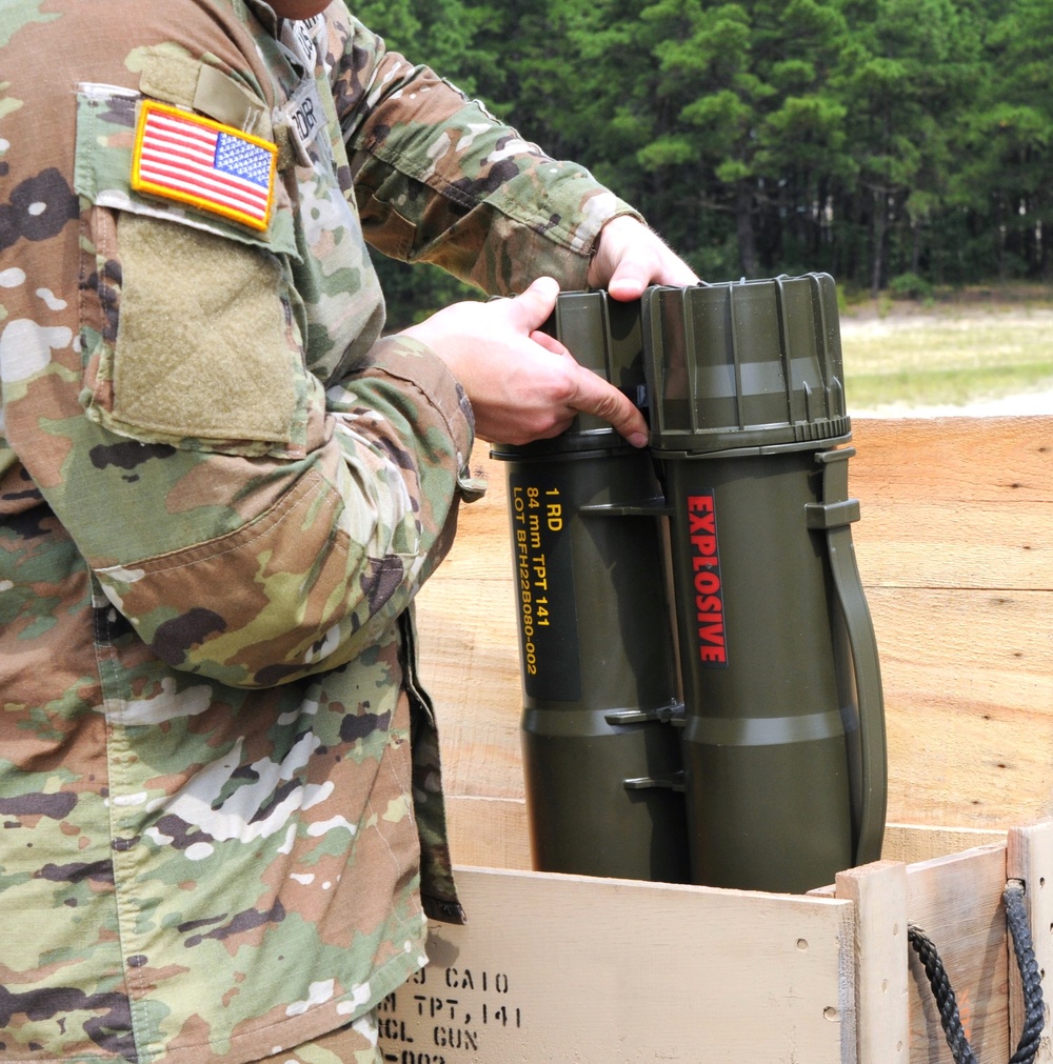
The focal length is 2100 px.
<question>Depth of the olive green ammunition tube @ (766, 581) from the viewer? Answer in a sentence.</question>
<answer>That's 1.40 meters.</answer>
<question>Hey, which is nearer the camera, the uniform sleeve @ (286, 526) or the red explosive label @ (707, 581)? Tell me briefly.</question>
<answer>The uniform sleeve, I think.</answer>
<question>I need the actual distance from the olive green ammunition tube @ (766, 581) to the red explosive label @ (707, 581), not the on-screen one. Tell me briefly.</question>
<answer>Just about 0.04 meters.</answer>
<question>Are the camera and the shoulder pocket @ (184, 304) less than 0.7 meters apart?</question>
<answer>No.</answer>
<question>is the spot at pixel (97, 823) more distant from the lens than the spot at pixel (757, 339)</question>
<answer>No.</answer>
<question>I'm checking: the spot at pixel (30, 866) further than 2 meters from the camera?</question>
<answer>No.</answer>
